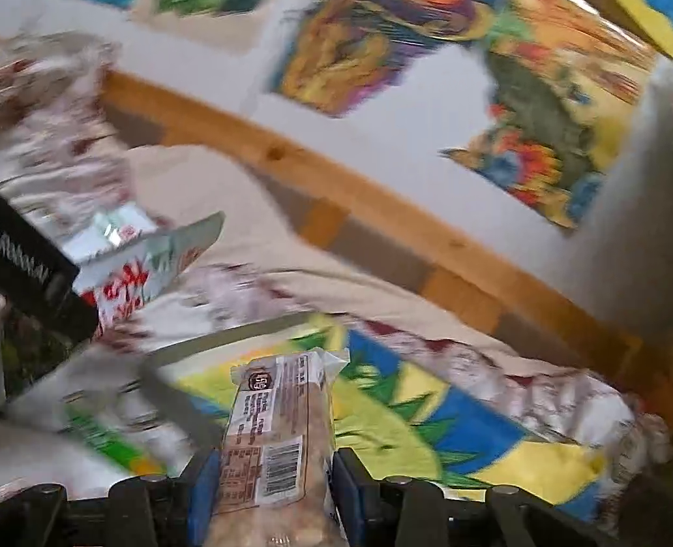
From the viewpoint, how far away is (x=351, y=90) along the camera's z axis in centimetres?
71.2

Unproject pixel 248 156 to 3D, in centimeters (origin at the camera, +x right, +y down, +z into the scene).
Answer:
(-12.3, -17.1, 68.9)

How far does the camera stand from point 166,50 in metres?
0.74

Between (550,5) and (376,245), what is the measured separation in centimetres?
48.7

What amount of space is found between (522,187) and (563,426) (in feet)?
1.18

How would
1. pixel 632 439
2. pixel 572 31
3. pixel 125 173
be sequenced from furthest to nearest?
pixel 572 31
pixel 125 173
pixel 632 439

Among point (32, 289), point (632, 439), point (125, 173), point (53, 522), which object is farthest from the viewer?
point (125, 173)

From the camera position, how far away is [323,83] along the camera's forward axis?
71.6 centimetres

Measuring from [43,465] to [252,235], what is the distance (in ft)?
1.40

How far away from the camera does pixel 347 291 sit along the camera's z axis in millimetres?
604

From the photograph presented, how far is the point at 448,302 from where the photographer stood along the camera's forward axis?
674 millimetres

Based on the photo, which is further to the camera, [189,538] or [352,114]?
[352,114]

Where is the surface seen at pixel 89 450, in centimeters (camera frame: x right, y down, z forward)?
(-15.3, 10.7, 26.1)

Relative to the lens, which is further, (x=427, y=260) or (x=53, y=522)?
(x=427, y=260)

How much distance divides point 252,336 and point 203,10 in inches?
22.97

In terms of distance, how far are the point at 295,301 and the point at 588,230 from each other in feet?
1.53

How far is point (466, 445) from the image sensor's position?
43.5 cm

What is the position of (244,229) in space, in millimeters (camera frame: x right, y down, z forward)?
(-117, -58, 621)

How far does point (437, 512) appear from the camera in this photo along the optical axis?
7.8 centimetres

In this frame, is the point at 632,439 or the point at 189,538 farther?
the point at 632,439

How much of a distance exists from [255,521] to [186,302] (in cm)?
41.1

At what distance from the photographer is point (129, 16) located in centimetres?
73.7

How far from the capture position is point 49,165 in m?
0.51
